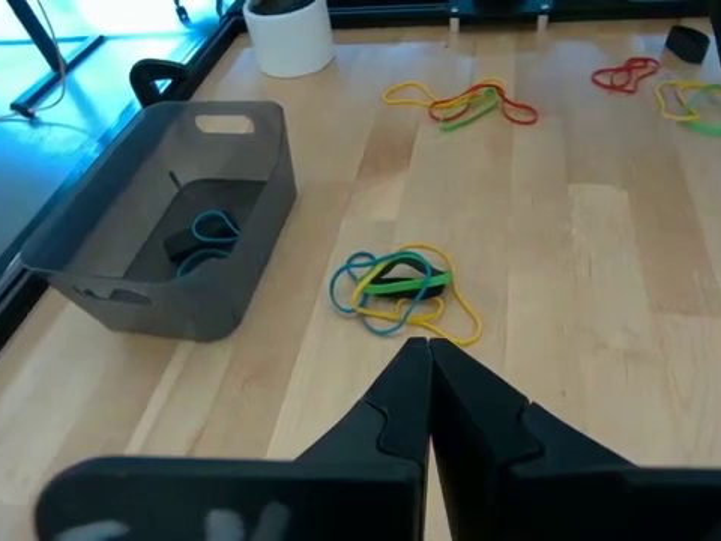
Input: Could you estimate how much farther pixel x=203, y=190 is from the camera than pixel x=469, y=292? (Unit: inches)
Output: 5in
Input: How far is it from pixel x=203, y=190 over to pixel x=69, y=514?
(1) 8in
(2) 18in
(3) 88in
(4) 40in
Output: (2)
Input: What's the z-distance of pixel x=612, y=128 from the camera?
(1) 38in
(2) 18in
(3) 9in
Output: (2)
Input: Would you say pixel x=23, y=102 is behind pixel x=69, y=514, depth-wise, from the camera's view?
(1) No
(2) Yes
Output: (2)
Input: Can you tell how far pixel x=666, y=56 is from the camera?
(1) 56in
(2) 21in
(3) 93in
(4) 34in
Output: (2)
